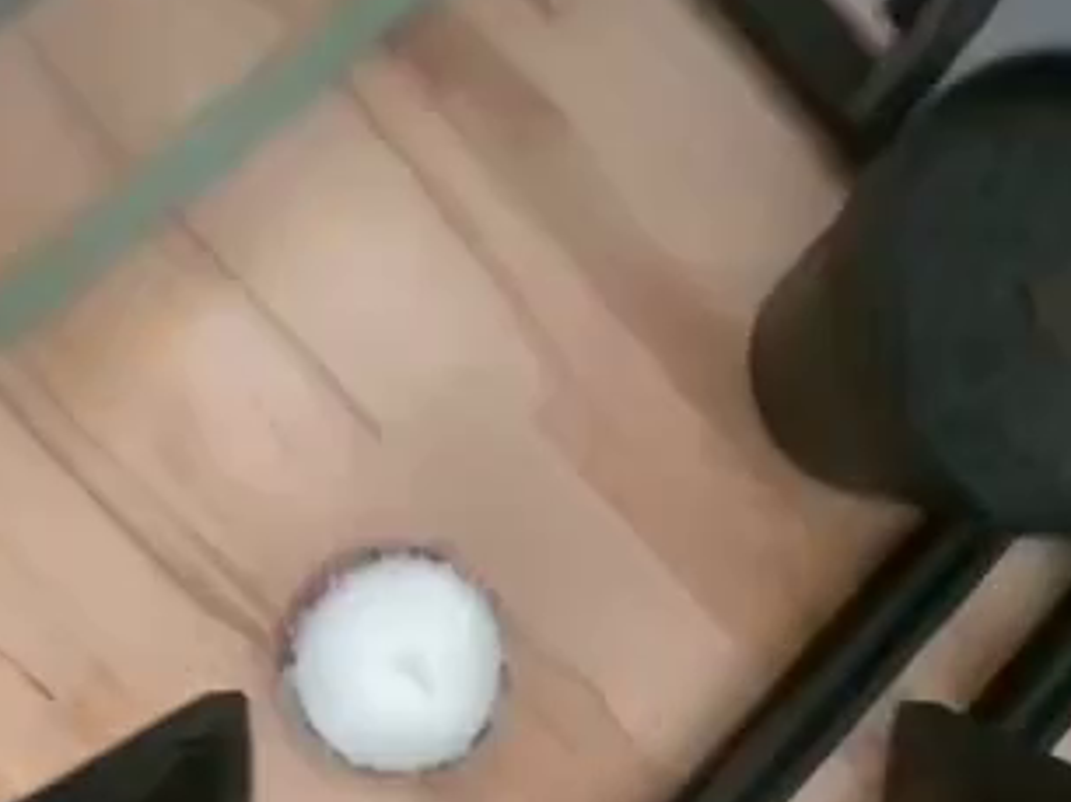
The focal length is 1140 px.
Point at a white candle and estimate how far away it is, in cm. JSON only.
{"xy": [393, 660], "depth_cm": 29.9}
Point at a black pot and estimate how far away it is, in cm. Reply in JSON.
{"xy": [1065, 285], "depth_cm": 25.0}
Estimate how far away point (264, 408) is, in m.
0.323
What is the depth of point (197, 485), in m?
0.318
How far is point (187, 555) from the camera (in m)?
0.316
